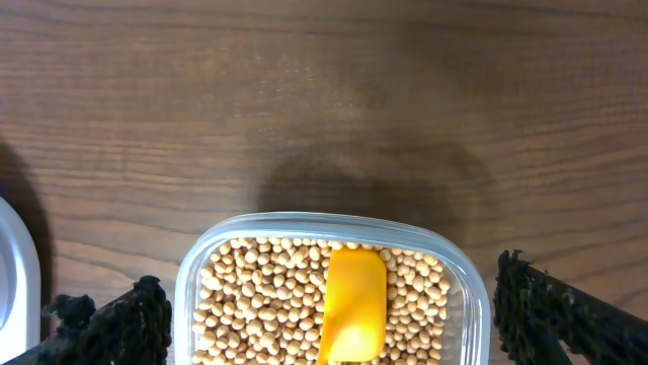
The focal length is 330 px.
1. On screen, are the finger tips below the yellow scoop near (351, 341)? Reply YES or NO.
NO
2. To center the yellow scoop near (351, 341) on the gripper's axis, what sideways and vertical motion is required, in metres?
right 0.015 metres and down 0.067 metres
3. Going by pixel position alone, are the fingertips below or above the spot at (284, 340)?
above
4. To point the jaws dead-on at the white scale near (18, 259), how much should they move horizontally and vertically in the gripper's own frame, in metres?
left 0.223 metres and down 0.080 metres
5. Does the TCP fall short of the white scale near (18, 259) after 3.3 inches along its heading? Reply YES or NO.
YES
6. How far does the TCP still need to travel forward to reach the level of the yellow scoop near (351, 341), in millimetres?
roughly 42 millimetres
